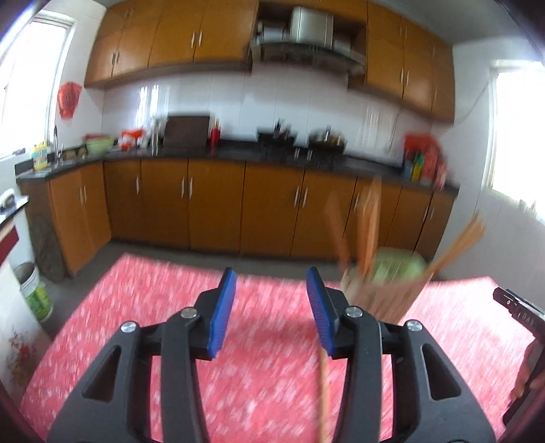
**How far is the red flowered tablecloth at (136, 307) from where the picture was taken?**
0.29 m

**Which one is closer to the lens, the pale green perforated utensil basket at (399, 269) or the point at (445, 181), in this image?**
The pale green perforated utensil basket at (399, 269)

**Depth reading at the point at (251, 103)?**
1.60 m

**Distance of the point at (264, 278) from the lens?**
1.38 m

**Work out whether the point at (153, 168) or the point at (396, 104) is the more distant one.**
The point at (396, 104)

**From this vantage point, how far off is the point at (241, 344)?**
0.28 m

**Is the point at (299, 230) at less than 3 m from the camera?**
Yep

